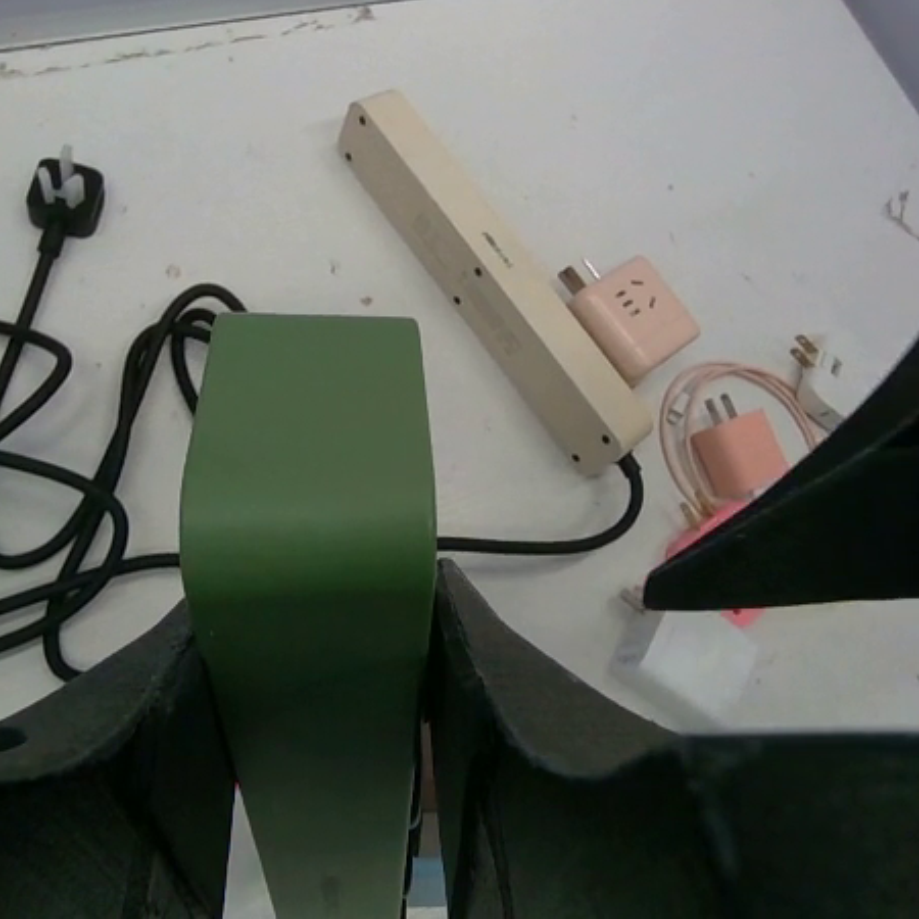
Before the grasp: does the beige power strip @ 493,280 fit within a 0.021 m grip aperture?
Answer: no
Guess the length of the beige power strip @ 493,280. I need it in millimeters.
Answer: About 244 mm, I think.
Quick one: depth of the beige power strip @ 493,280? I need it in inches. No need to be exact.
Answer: Depth: 17 in.
